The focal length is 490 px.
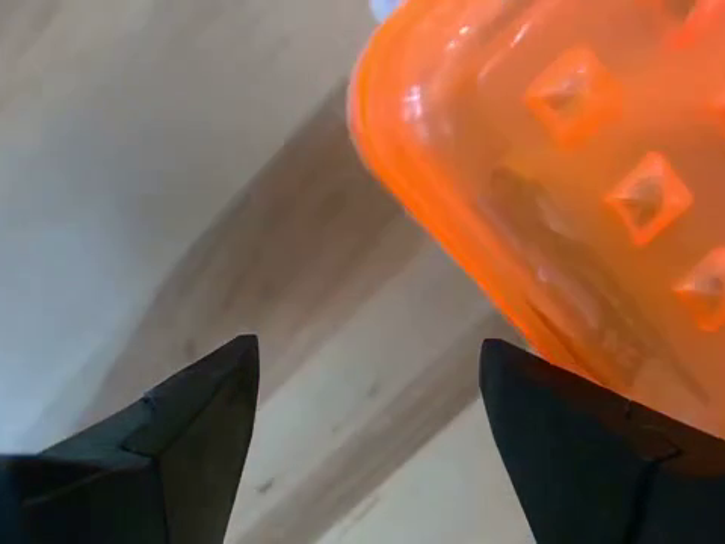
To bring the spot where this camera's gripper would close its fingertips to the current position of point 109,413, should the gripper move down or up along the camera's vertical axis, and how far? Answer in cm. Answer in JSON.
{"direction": "down", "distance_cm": 1.9}

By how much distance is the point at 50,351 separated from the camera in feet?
0.413

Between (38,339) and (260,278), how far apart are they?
0.202 ft

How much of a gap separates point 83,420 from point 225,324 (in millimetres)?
50

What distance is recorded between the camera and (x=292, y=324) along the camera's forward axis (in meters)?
0.132

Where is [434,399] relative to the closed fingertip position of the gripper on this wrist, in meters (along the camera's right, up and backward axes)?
(0.017, -0.017, -0.032)

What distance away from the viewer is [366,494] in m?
0.147

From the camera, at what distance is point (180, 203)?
0.121 m

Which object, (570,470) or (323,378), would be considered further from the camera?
(323,378)

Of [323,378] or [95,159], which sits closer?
[95,159]

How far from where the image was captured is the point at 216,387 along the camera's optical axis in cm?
7.6

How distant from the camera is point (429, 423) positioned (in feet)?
0.471

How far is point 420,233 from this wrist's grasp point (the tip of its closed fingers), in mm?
38

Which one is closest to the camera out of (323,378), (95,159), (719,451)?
(719,451)

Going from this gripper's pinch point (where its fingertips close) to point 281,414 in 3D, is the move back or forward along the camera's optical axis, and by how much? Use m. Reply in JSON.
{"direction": "forward", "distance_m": 0.028}

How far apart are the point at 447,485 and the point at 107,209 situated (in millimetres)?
124

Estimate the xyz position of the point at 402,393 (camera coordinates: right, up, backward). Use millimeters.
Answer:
(11, -35, -140)

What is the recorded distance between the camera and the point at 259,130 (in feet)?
0.390

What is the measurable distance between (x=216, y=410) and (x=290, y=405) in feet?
0.213

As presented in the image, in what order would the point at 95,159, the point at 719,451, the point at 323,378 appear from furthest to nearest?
the point at 323,378 > the point at 95,159 > the point at 719,451

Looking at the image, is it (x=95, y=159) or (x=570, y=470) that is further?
(x=95, y=159)

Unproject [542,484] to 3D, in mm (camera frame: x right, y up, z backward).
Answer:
(30, -36, -83)

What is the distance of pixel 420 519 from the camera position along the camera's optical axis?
151 mm

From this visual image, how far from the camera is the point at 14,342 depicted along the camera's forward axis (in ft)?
0.408

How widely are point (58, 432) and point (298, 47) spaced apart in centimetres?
12.2

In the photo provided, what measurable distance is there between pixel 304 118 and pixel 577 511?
98 millimetres

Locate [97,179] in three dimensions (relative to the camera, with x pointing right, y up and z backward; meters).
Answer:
(-0.066, 0.023, -0.117)
